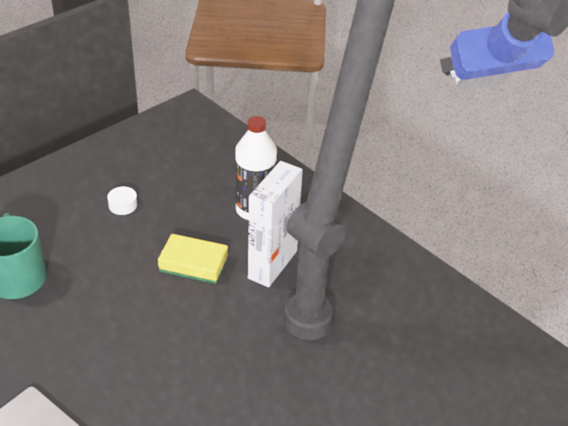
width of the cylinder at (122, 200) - 0.05 meters
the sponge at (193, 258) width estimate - 0.07 meters
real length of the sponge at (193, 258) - 0.10 meters
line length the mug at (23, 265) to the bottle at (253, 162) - 0.39 meters
